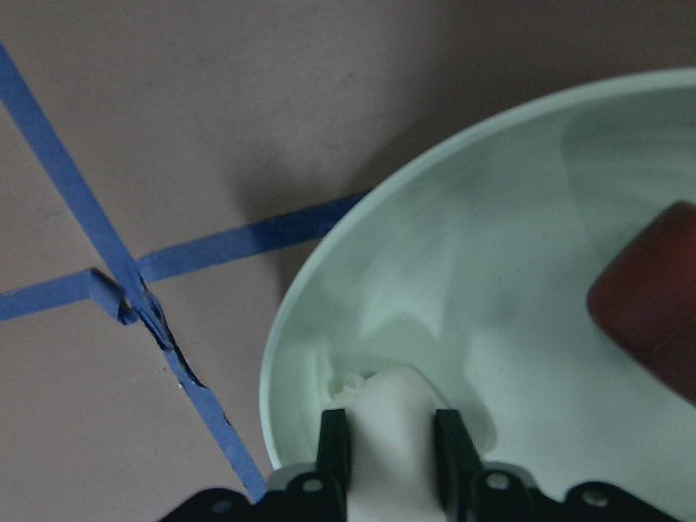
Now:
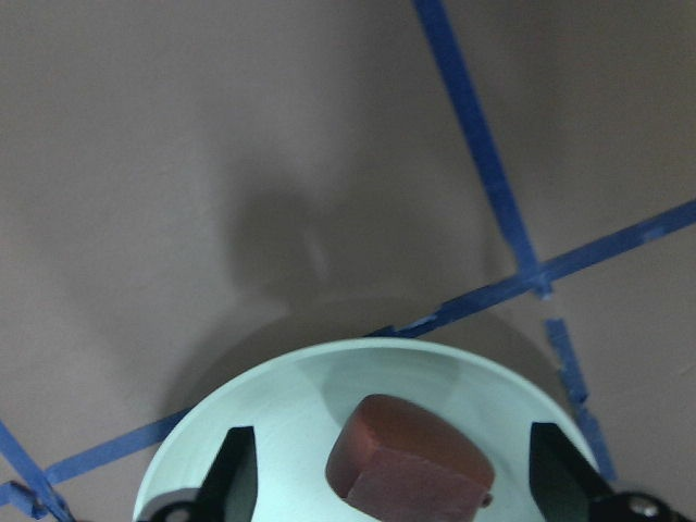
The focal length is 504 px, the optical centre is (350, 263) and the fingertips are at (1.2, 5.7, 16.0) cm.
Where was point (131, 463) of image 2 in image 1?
[260, 267]
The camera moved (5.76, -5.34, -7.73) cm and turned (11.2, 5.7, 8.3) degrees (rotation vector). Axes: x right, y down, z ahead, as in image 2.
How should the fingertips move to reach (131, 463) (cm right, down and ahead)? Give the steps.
Match in image 1: (260, 267)
Lens distortion: small
Corrected for the turn = (260, 267) rotated by (-11.2, -5.7, -8.3) degrees = (213, 385)
Shift in x = 213 − 131 = 82 px
Pixels from centre = 213 − 350 = -137 px
Depth = (focal length × move right − pixels from centre × move ahead) ÷ shift = (504 × 5.76 − (-137) × (-7.73)) ÷ 82 = (2903.04 − 1059.01) ÷ 82 = 1844.03 ÷ 82 = 22.5 cm
Right of the camera = (x − centre x) × depth ÷ focal length = (131 − 350) × 22.5 ÷ 504 = -9.8 cm
Down from the camera = (y − centre y) × depth ÷ focal length = (463 − 263) × 22.5 ÷ 504 = 8.9 cm
From the fingertips = (right, down, depth) − fingertips = (-9.8, 8.9, 22.5) − (1.2, 5.7, 16.0) = (-11.0, 3.2, 6.5) cm
Would closing now pinch that exact spot? no
